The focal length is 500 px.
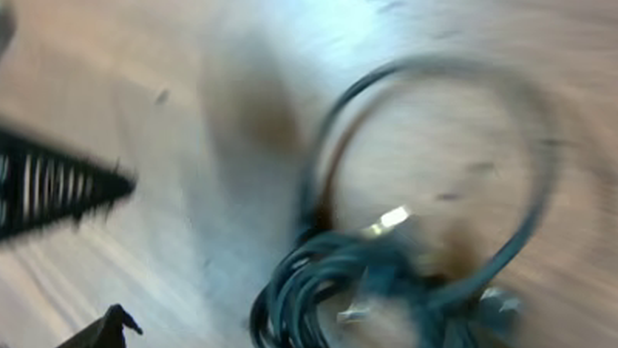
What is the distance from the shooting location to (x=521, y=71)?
232mm

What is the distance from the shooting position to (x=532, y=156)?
0.762 ft

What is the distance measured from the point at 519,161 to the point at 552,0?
73mm

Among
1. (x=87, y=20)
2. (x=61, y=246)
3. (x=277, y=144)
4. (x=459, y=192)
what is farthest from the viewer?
(x=61, y=246)

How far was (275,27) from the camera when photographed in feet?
1.009

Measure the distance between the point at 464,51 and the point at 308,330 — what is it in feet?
0.572

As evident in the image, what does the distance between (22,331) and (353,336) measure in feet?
1.359

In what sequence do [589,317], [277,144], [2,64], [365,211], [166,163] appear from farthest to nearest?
[2,64]
[166,163]
[277,144]
[365,211]
[589,317]

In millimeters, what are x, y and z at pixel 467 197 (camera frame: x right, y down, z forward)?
(78, 11, 250)

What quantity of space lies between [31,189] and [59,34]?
264mm

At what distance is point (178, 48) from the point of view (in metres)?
0.359

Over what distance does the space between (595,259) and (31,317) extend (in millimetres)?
519

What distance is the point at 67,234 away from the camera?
461mm

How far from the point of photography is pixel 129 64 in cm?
39.1

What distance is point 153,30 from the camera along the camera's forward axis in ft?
1.223

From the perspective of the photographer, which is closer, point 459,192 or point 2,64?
point 459,192

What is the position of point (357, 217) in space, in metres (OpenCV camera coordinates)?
(0.027, 0.024, 0.286)

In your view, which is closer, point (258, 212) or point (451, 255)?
point (451, 255)

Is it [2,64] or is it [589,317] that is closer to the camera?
[589,317]

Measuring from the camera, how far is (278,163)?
1.032ft

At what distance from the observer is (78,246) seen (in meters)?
0.452

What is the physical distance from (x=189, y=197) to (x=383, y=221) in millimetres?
155

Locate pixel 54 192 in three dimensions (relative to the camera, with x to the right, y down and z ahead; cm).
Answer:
(-12.8, 0.9, 24.6)
